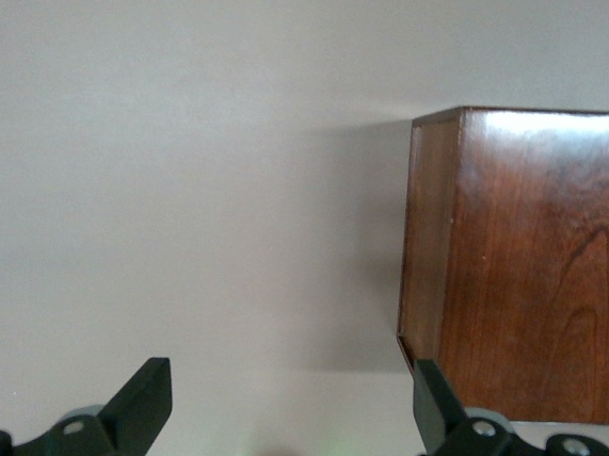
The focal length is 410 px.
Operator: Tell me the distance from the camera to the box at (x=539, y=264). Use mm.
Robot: 420
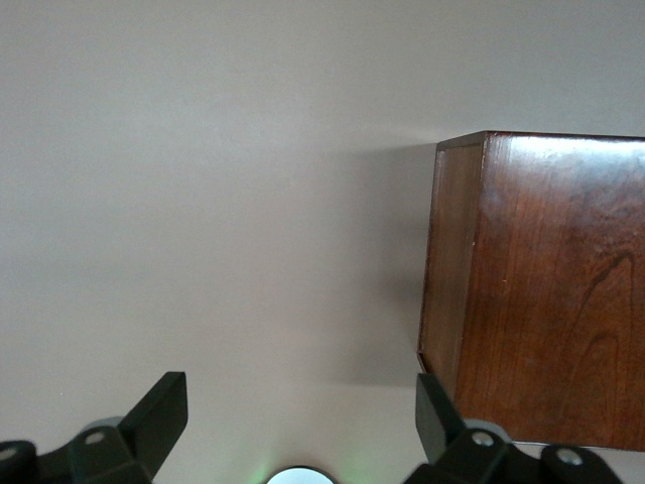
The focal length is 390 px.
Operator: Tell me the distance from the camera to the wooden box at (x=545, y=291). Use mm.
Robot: 409
